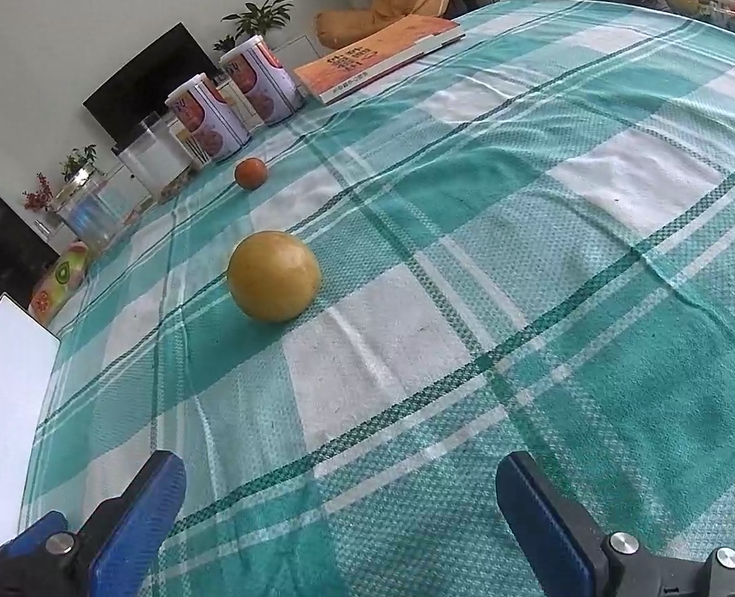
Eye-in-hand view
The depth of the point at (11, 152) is 208 centimeters.
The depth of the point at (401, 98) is 37 centimeters.
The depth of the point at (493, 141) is 25 centimeters.
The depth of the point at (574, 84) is 26 centimeters.
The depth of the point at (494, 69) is 33 centimeters.
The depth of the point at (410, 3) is 152 centimeters.
